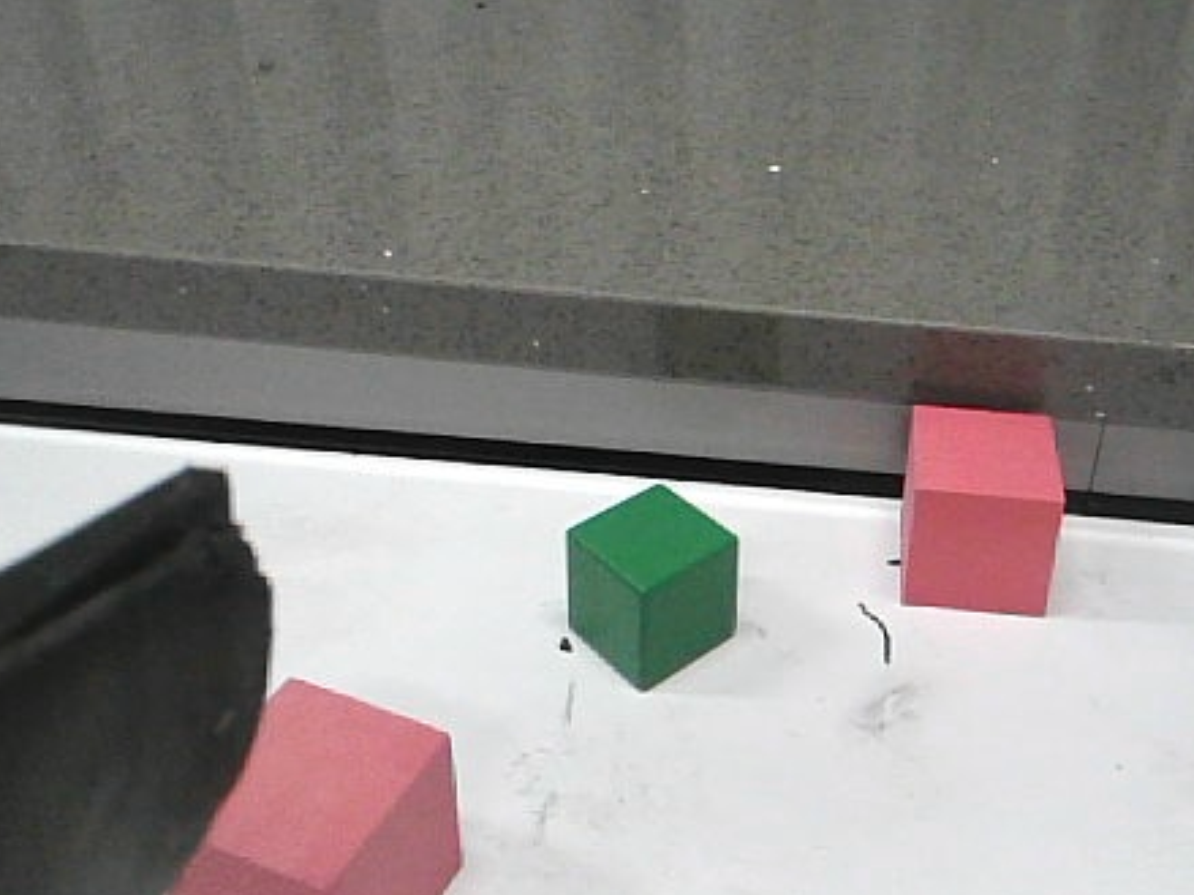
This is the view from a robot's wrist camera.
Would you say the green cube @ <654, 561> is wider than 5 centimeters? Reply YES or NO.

YES

